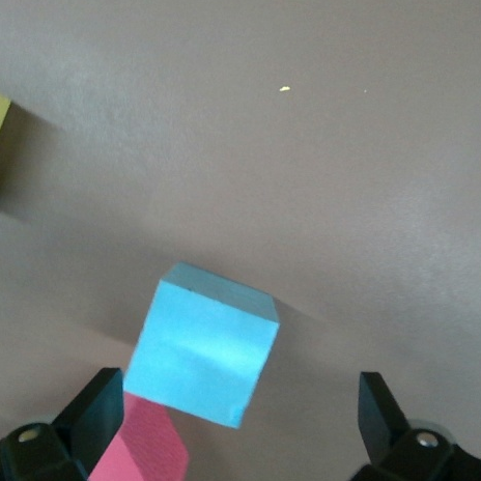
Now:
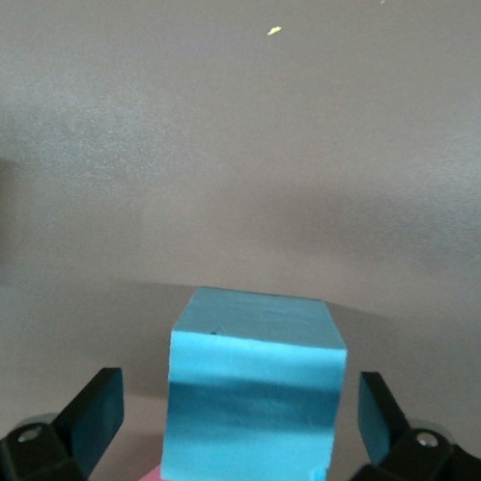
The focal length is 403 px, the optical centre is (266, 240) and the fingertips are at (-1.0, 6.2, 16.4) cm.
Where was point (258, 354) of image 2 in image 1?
[217, 311]
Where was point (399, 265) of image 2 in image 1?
[333, 282]
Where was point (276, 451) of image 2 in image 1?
[210, 386]
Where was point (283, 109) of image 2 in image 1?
[277, 145]
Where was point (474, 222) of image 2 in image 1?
[394, 264]
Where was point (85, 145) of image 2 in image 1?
[121, 131]
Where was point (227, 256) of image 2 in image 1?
[207, 243]
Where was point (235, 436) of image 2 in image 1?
[185, 367]
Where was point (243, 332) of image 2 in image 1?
[209, 295]
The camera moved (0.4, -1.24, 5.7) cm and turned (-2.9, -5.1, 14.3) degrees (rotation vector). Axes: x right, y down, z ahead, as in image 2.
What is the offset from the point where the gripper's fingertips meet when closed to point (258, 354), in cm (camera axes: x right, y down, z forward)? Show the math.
Same point in image 1: (217, 311)
Lens distortion: small
With the camera's turn undone = (217, 311) rotated by (2.9, 5.1, -14.3) degrees = (269, 295)
Shift in y = 295 - 354 = -59 px
Pixels from centre = 295 - 240 = 55 px
Depth = (focal length × move down - pixels from centre × move ahead) / shift = (403 × (-1.24) - 55 × 5.7) / (-59) = (-499.72 - 313.5) / (-59) = -813.22 / (-59) = 13.8 cm
Right of the camera = (x - centre x) × depth / focal length = (258 - 266) × 13.8 / 403 = -0.3 cm
Down from the camera = (y - centre y) × depth / focal length = (354 - 240) × 13.8 / 403 = 3.9 cm
Offset = (right, down, depth) - fingertips = (-0.3, 3.9, 13.8) - (-1.0, 6.2, 16.4) = (0.7, -2.3, -2.6) cm
Between the fingers? no
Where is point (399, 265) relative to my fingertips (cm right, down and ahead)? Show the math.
Same point in image 1: (333, 282)
Lens distortion: small
With the camera's turn undone = (333, 282) rotated by (2.9, 5.1, -14.3) degrees = (376, 240)
Shift in y = 240 - 265 = -25 px
Pixels from centre = 240 - 240 = 0 px
Depth = (focal length × move down - pixels from centre × move ahead) / shift = (403 × (-1.24) - 0 × 5.7) / (-25) = (-499.72 - 0) / (-25) = -499.72 / (-25) = 20.0 cm
Right of the camera = (x - centre x) × depth / focal length = (399 - 266) × 20.0 / 403 = 6.6 cm
Down from the camera = (y - centre y) × depth / focal length = (265 - 240) × 20.0 / 403 = 1.2 cm
Offset = (right, down, depth) - fingertips = (6.6, 1.2, 20.0) - (-1.0, 6.2, 16.4) = (7.6, -5.0, 3.6) cm
Between the fingers? no
